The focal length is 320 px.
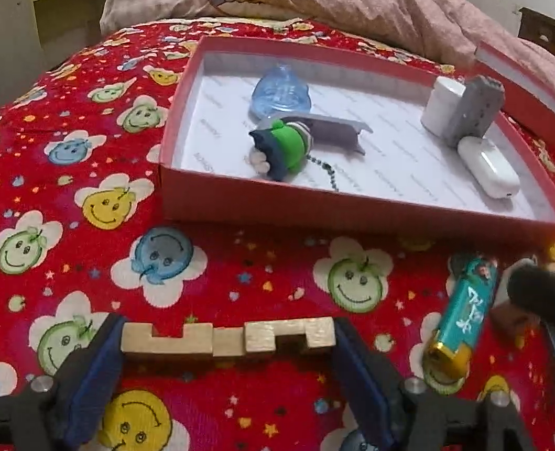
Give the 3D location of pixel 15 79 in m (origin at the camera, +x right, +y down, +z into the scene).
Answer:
(-1.024, -0.616, 0.875)

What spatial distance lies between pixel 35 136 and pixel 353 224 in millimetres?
211

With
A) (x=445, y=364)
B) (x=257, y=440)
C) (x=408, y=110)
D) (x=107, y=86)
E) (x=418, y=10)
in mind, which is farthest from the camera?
(x=418, y=10)

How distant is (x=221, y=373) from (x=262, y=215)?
2.72 inches

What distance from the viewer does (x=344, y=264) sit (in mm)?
147

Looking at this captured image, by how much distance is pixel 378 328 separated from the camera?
130mm

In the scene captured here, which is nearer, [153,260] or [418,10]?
[153,260]

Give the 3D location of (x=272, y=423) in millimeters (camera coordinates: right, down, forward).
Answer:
(1, 70, 100)

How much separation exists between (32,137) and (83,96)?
60 mm

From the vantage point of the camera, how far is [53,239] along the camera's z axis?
12.7 centimetres

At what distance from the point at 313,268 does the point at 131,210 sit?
0.09m

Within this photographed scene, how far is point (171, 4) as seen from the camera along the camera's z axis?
1.914 ft

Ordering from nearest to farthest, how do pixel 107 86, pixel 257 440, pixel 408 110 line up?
1. pixel 257 440
2. pixel 107 86
3. pixel 408 110

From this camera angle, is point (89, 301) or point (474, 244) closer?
point (89, 301)

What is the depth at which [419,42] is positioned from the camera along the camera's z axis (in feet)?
2.10

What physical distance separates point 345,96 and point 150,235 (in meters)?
0.20

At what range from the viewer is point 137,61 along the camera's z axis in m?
0.26

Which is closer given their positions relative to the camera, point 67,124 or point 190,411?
point 190,411

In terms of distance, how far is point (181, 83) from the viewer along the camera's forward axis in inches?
6.57

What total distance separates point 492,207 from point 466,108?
0.07 meters

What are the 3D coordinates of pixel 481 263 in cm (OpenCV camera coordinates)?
(11.3, 1.9, 14.9)

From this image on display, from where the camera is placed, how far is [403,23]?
61.5cm

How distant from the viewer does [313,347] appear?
0.11 m
